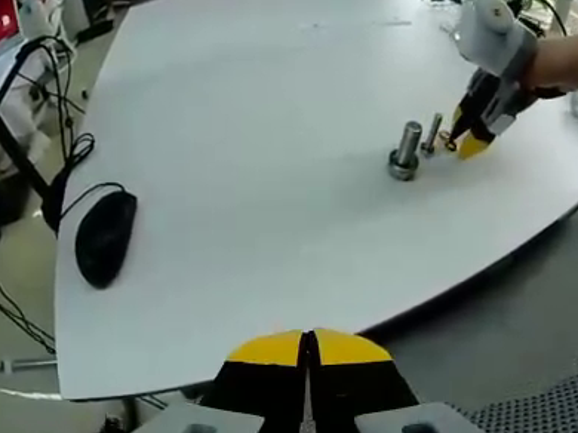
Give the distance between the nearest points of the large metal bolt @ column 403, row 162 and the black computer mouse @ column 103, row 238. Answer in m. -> 0.29
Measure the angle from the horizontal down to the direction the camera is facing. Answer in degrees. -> 56
